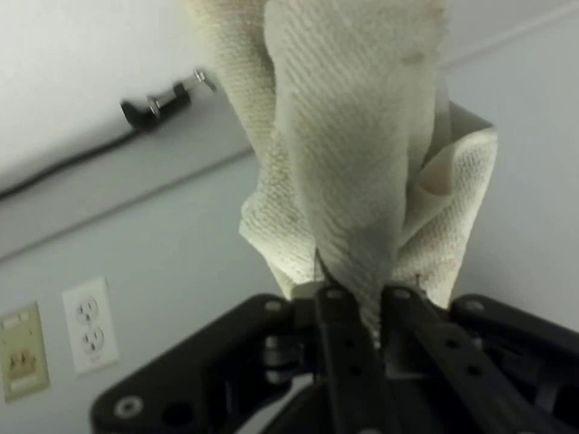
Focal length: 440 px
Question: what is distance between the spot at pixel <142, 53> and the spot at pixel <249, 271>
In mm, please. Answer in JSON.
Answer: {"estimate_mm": 299}

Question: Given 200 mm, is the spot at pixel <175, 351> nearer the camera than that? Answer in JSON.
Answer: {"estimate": true}

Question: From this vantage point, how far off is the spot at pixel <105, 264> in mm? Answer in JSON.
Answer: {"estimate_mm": 615}

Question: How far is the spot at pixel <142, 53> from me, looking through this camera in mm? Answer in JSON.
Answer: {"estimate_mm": 512}

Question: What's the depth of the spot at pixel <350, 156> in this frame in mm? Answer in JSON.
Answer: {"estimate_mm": 140}

